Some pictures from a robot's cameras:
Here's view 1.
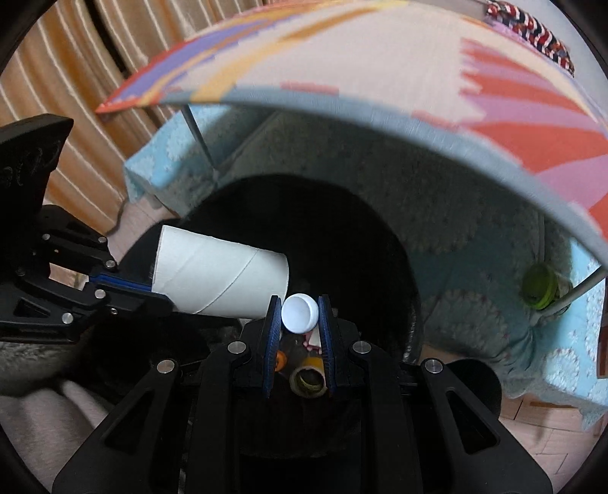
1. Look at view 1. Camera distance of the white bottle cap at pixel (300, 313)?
4.4in.
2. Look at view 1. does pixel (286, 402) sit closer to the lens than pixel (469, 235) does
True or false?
True.
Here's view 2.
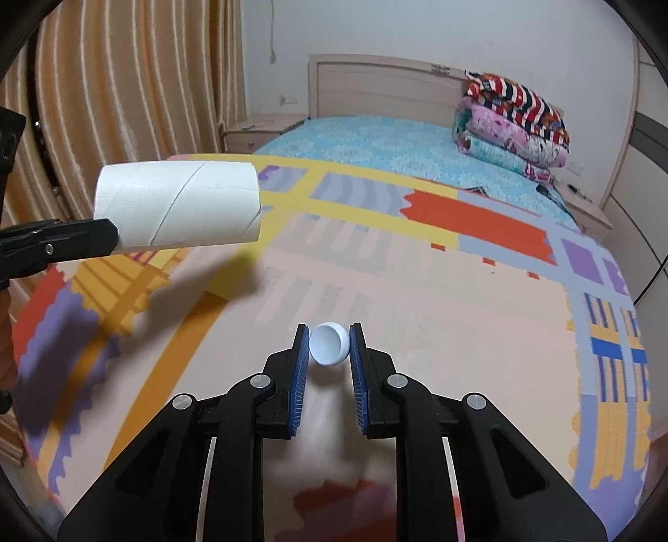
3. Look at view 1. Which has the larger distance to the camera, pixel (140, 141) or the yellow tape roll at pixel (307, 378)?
Pixel (140, 141).
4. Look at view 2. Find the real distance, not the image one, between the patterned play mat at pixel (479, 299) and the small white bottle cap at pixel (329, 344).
5.1in.
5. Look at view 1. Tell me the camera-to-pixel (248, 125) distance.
20.1in.
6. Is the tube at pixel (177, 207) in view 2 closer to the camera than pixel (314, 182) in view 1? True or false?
True.
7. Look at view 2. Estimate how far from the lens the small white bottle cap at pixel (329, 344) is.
4.4in.
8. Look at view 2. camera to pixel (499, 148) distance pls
39.5in.
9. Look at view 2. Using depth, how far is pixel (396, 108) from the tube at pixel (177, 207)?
70.4in.
